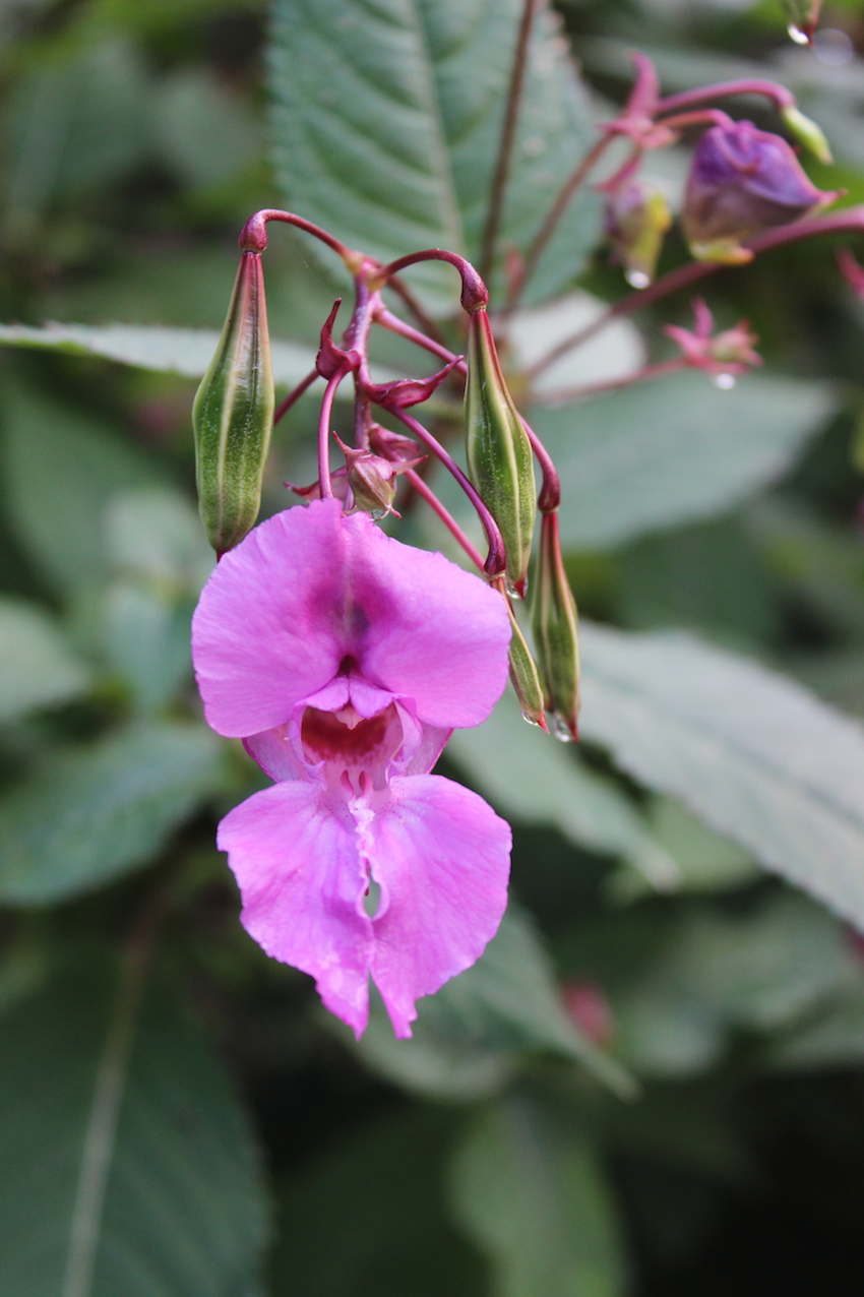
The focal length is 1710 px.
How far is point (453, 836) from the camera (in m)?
0.121
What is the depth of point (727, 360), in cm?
18.9
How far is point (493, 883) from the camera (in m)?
0.120
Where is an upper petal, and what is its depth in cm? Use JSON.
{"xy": [343, 616], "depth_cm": 12.2}
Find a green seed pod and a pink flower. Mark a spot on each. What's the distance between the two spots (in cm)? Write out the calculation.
Green seed pod: pixel (236, 415), depth ≈ 12.7 cm
Pink flower: pixel (356, 752), depth ≈ 12.8 cm
Offset in the image plane ≈ 2.7 cm
Depth offset = 12.8 - 12.7 = 0.1 cm
Total distance = √(offset in the image plane² + depth offset²) = √(2.7² + 0.1²) = 2.7 cm
